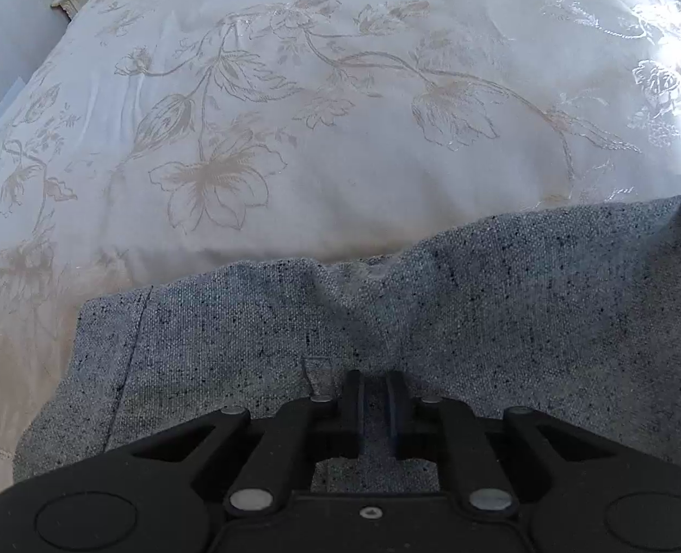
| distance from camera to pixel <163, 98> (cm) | 26 |
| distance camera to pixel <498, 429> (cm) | 9 |
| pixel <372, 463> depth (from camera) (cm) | 13 |
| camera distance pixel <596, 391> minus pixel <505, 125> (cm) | -6 |
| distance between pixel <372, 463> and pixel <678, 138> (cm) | 24 |
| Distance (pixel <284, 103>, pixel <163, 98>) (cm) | 10 |
